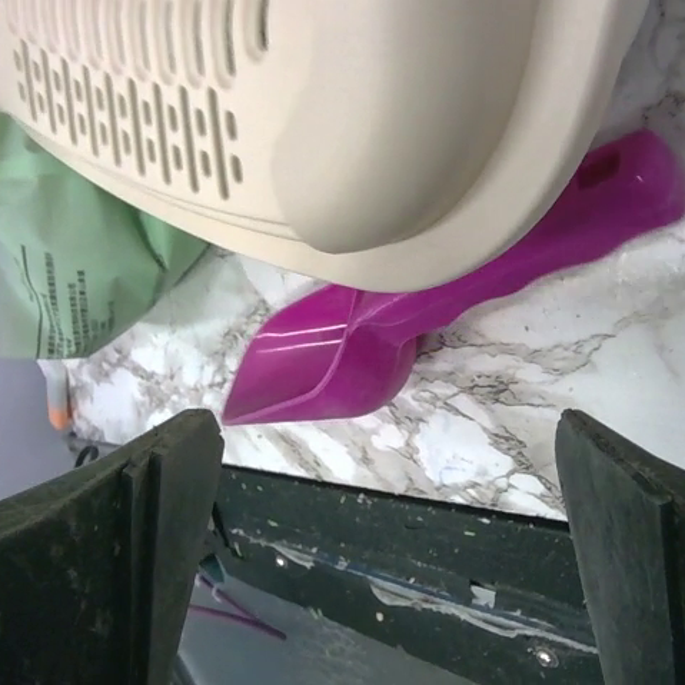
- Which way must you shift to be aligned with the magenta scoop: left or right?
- left
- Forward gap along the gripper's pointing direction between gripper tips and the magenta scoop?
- 3.7 inches
